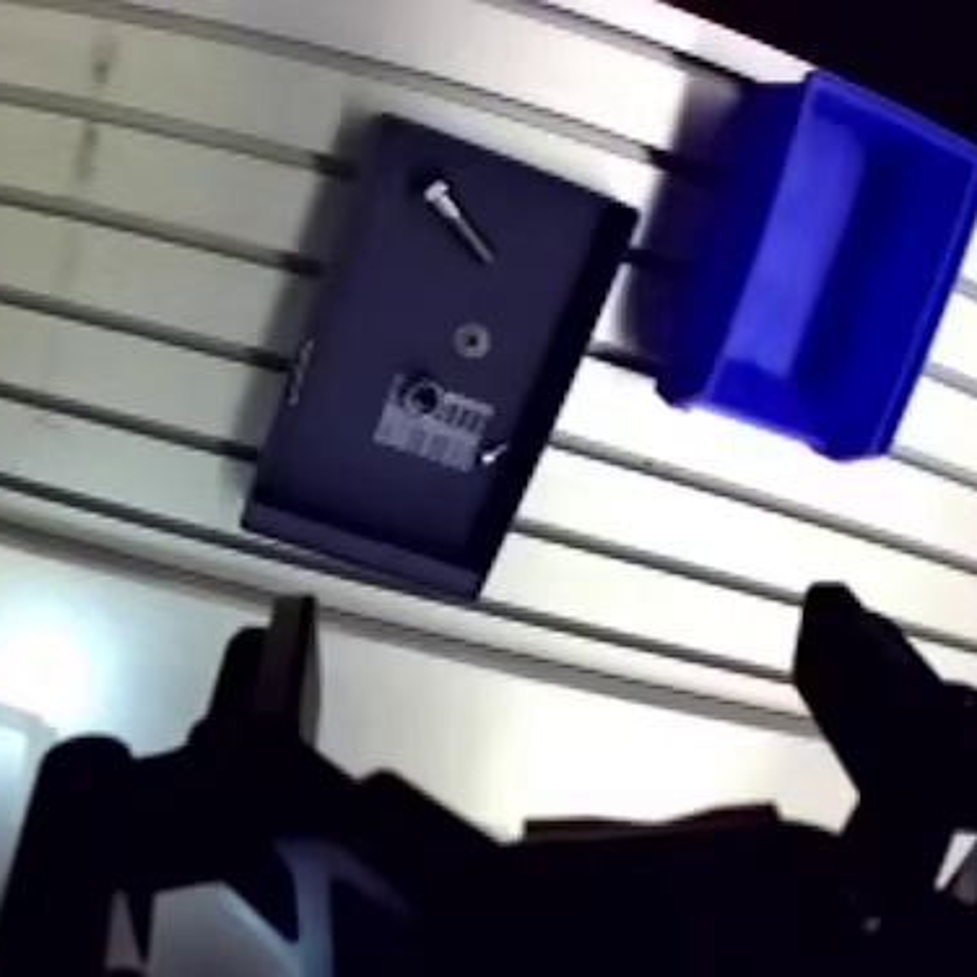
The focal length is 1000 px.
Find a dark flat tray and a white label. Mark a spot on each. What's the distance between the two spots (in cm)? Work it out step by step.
Dark flat tray: pixel (365, 494), depth ≈ 50.3 cm
White label: pixel (417, 424), depth ≈ 48.9 cm
Difference in the image plane ≈ 4.3 cm
Depth difference = 50.3 - 48.9 = 1.4 cm
Straight-line distance = sqrt(difference in the image plane^2 + depth difference^2) = sqrt(4.3^2 + 1.4^2) = 4.5 cm
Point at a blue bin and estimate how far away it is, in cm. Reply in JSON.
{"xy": [819, 258], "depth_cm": 46.2}
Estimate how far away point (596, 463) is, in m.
0.504
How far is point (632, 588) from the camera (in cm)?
53.2
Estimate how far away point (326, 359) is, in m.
0.477
